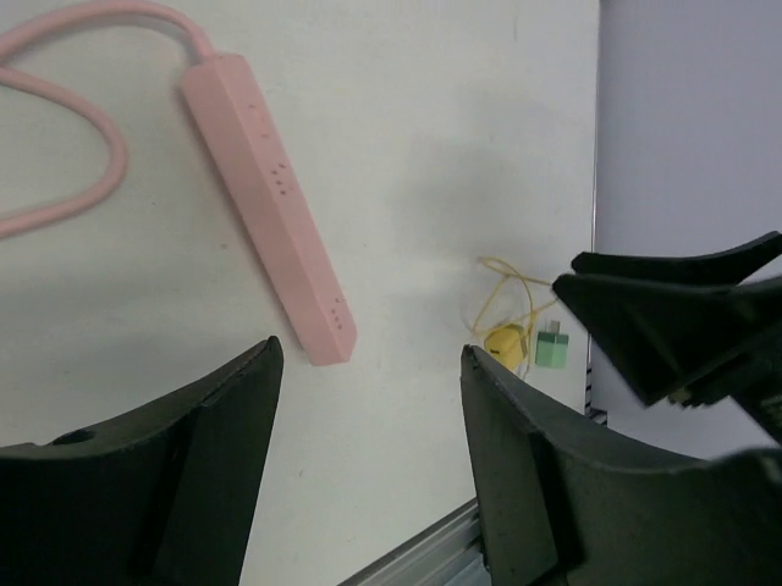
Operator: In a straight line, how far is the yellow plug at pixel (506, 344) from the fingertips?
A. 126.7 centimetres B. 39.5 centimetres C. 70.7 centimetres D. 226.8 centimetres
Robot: B
